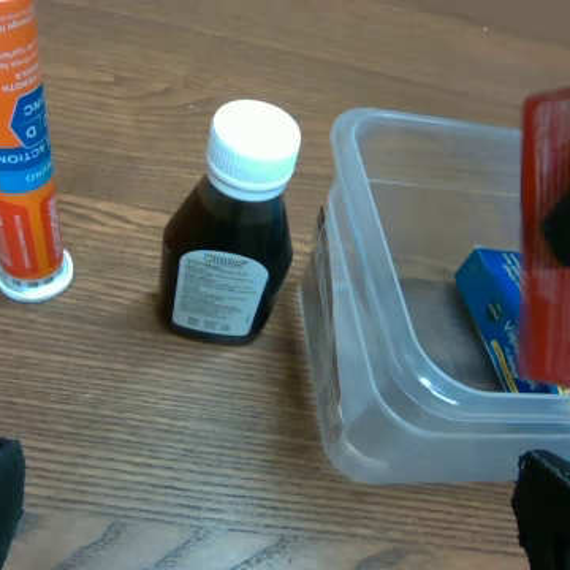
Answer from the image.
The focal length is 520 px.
Scanning sideways across the image, starting from which edge, right or left, would the container at (418,421) turn up sooner? right
Say the container at (418,421) is blown rightward. Does it drift toward the edge or the middle of the image? the edge
